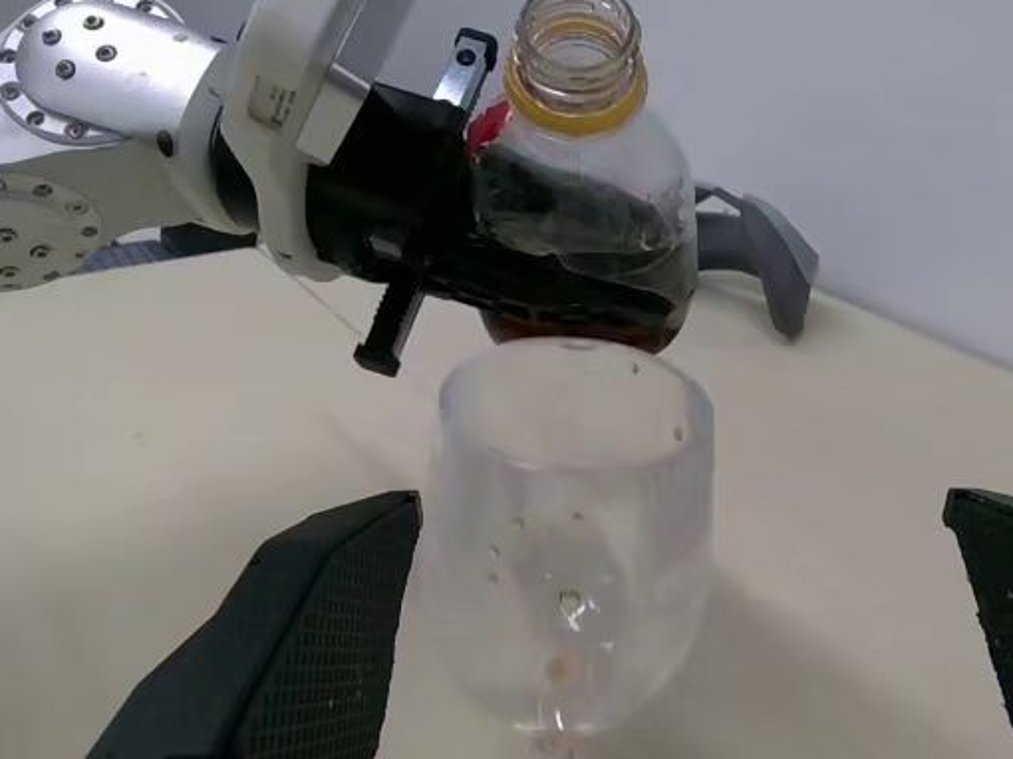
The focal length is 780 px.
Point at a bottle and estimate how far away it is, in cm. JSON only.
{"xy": [582, 177], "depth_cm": 19.0}
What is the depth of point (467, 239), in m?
0.220
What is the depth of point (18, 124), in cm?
22.3
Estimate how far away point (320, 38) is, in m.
0.166
